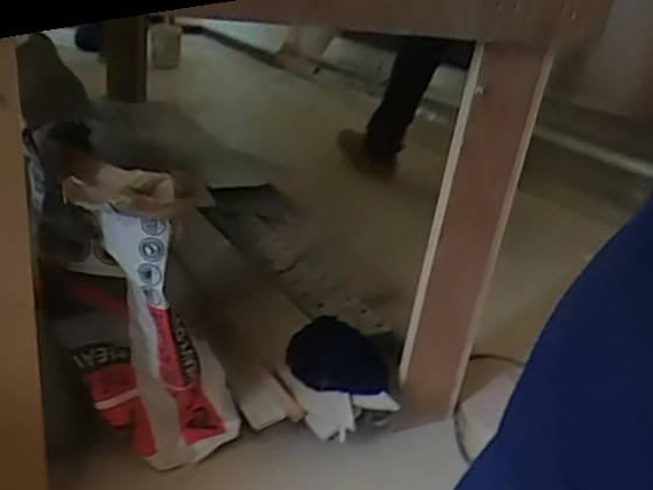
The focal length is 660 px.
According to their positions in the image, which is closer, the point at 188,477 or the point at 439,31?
the point at 439,31

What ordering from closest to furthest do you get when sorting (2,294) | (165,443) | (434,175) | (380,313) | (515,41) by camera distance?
1. (2,294)
2. (515,41)
3. (165,443)
4. (380,313)
5. (434,175)

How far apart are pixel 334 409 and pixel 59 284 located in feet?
1.344

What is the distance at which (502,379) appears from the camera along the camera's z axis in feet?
3.900

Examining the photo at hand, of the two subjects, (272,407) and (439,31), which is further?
(272,407)

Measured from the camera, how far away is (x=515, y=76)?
0.832m

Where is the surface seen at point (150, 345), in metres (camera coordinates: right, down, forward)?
(-0.219, 0.125, 0.821)

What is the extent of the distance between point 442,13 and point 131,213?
39.4 centimetres

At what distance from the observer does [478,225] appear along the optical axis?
932 mm

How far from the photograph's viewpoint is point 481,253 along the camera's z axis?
3.153ft

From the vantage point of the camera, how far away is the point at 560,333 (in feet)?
0.898

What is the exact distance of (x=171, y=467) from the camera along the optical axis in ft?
3.006

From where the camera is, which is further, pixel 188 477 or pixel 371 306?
pixel 371 306

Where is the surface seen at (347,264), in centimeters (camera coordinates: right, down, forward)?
(4.9, 4.5, 152.5)

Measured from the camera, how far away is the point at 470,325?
3.416 feet

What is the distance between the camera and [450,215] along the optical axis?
889 millimetres

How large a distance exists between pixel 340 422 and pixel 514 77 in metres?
0.516

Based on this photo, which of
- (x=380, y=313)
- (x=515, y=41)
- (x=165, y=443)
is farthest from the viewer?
(x=380, y=313)

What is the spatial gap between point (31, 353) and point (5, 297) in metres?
0.079

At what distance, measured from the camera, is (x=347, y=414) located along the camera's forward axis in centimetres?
93.2

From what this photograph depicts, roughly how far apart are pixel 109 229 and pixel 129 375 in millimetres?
284

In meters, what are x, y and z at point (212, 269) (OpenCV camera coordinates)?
(-0.205, 0.043, 1.190)

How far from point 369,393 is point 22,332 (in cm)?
47.9
